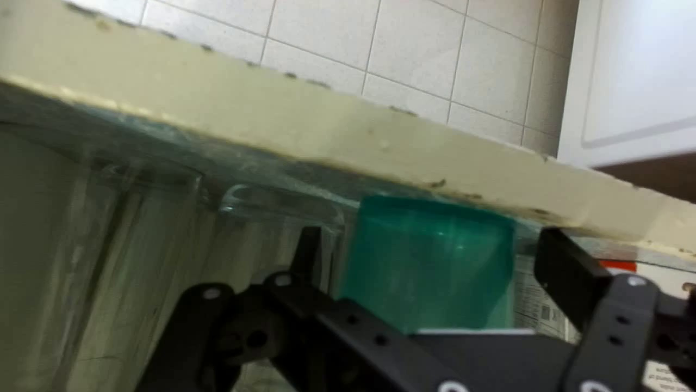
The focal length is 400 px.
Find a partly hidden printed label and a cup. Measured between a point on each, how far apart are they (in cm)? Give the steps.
Partly hidden printed label: at (663, 274), depth ≈ 21.5 cm
Cup: at (433, 271), depth ≈ 13.6 cm
Offset across the image ≈ 14.1 cm
Depth offset = 21.5 − 13.6 = 7.9 cm
Total distance = √(offset across the image² + depth offset²) = √(14.1² + 7.9²) = 16.2 cm
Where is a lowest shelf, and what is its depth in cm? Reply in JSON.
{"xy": [305, 122], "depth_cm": 10.6}
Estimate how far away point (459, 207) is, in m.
0.135
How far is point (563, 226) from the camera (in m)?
0.144
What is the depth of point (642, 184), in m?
0.403
